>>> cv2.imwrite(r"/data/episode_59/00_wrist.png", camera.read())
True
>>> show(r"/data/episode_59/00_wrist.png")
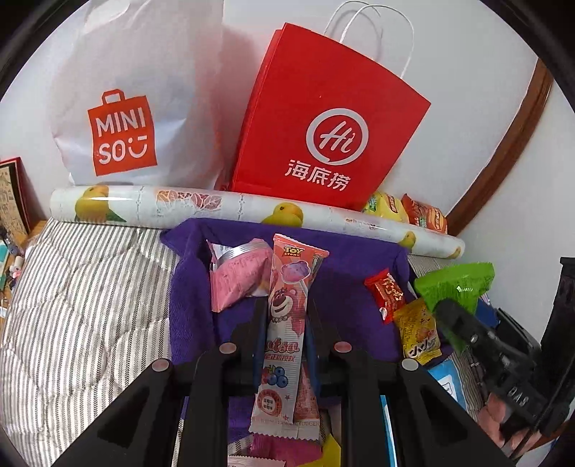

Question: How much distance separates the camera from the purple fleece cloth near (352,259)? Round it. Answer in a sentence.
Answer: The range from the camera to the purple fleece cloth near (352,259) is 12 inches.

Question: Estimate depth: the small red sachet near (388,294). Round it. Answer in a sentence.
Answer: The small red sachet near (388,294) is at a depth of 11 inches.

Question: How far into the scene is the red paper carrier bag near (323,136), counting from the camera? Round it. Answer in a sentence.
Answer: From the lens, the red paper carrier bag near (323,136) is about 10 inches away.

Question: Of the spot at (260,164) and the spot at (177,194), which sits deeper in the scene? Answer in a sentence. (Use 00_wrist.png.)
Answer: As for the spot at (260,164) and the spot at (177,194), the farther away is the spot at (260,164).

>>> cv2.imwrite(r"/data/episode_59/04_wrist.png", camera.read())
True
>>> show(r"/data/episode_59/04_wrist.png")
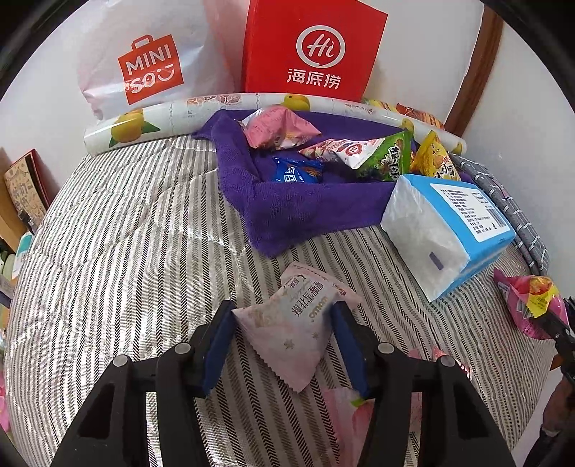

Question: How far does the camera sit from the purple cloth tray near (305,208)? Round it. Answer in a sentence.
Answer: The camera depth at the purple cloth tray near (305,208) is 6 inches.

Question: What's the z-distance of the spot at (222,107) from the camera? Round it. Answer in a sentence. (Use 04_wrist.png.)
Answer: The estimated depth of the spot at (222,107) from the camera is 10 inches.

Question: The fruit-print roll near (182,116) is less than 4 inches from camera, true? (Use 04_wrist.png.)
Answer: Nope.

